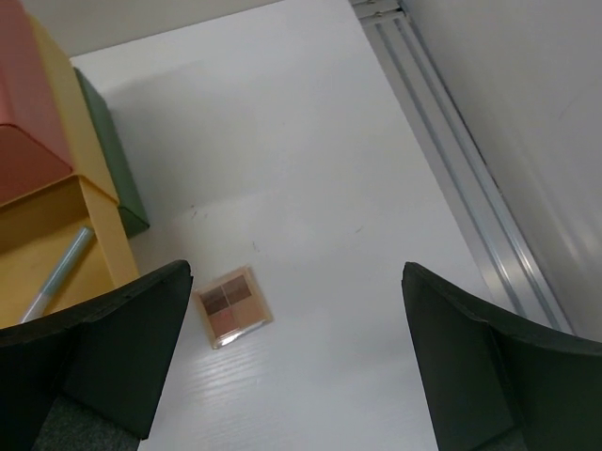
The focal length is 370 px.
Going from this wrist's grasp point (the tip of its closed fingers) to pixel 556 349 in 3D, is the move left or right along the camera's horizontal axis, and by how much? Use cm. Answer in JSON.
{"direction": "right", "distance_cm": 4.7}

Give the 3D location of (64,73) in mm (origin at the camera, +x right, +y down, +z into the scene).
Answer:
(-250, -152, 373)

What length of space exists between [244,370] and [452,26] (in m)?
0.51

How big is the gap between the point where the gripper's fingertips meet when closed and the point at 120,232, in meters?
0.26

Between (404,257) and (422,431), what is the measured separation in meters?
0.18

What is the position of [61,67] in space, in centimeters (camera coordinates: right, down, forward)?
(-25.2, -15.9, 37.1)

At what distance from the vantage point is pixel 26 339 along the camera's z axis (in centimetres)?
7.0

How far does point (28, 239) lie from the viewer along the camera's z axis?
0.35 meters

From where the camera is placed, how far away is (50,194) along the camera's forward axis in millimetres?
362

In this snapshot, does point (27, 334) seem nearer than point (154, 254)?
Yes

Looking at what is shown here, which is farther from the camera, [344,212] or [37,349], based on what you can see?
[344,212]

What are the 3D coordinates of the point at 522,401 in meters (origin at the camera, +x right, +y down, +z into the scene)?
(0.038, 0.032, 0.065)

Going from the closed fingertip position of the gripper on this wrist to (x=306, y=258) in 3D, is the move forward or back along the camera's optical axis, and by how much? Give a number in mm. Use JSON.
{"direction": "forward", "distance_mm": 272}

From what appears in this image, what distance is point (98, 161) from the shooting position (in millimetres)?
355

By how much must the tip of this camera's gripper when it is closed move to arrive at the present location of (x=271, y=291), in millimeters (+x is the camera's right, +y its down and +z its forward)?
(-36, 57, 261)

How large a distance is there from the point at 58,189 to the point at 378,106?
38.0 cm

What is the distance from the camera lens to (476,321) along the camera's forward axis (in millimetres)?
84

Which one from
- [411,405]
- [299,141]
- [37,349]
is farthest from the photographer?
[299,141]

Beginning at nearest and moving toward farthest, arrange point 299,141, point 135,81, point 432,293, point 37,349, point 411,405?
point 37,349 < point 432,293 < point 411,405 < point 299,141 < point 135,81

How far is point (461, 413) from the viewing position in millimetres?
91

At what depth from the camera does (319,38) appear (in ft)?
1.72

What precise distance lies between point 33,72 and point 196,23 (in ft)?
0.99

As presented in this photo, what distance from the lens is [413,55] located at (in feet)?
1.76

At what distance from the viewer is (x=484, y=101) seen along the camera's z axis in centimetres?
47.6

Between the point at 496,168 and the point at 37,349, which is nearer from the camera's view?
the point at 37,349

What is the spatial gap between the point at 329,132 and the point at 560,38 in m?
0.25

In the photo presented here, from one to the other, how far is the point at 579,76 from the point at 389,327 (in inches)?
11.86
